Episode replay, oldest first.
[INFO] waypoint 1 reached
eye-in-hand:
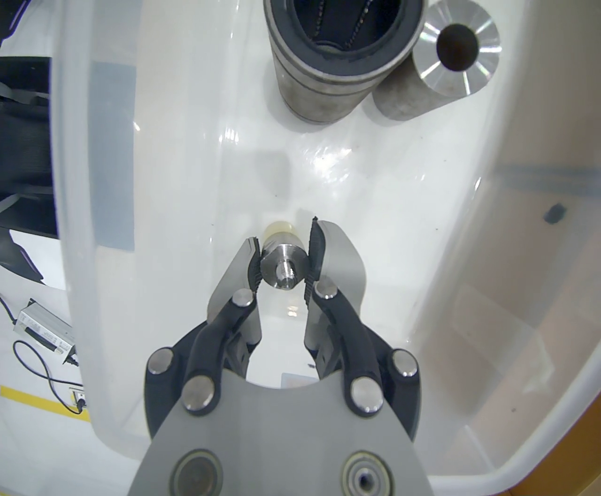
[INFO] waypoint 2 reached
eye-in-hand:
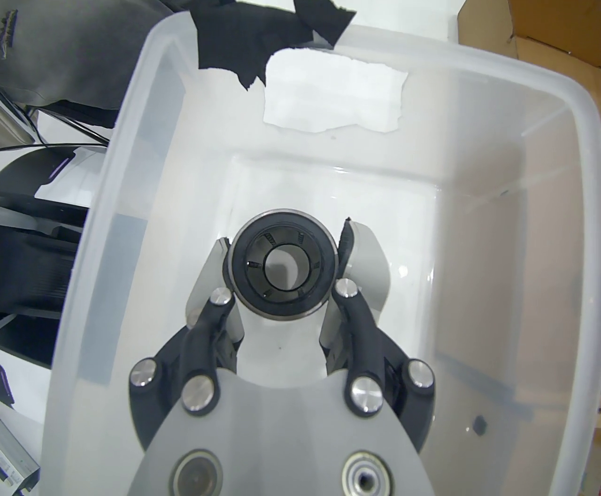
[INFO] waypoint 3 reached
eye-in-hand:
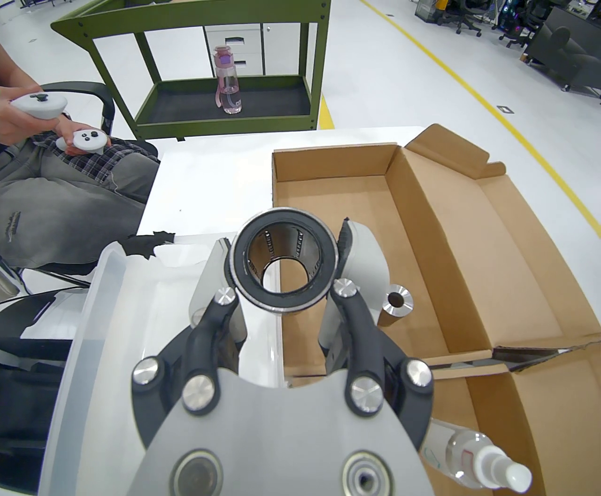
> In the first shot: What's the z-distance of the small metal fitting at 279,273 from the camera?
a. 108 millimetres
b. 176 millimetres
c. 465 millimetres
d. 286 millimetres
a. 108 millimetres
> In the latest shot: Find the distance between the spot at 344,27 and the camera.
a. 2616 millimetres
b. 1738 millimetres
a. 2616 millimetres
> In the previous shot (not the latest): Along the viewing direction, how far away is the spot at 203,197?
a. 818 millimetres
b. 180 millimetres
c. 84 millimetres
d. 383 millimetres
b. 180 millimetres
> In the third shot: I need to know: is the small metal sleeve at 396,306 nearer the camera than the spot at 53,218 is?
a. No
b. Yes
b. Yes
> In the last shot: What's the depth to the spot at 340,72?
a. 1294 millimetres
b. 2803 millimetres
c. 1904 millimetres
c. 1904 millimetres
